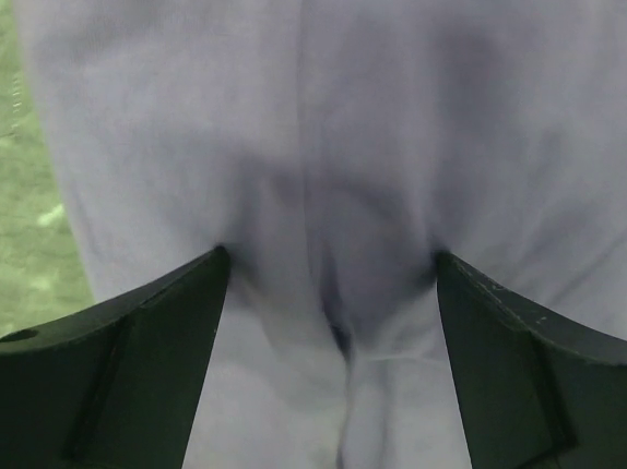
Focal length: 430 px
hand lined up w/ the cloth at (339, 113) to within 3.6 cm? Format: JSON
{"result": false}

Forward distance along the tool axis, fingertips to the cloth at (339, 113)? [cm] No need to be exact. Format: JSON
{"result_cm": 2}

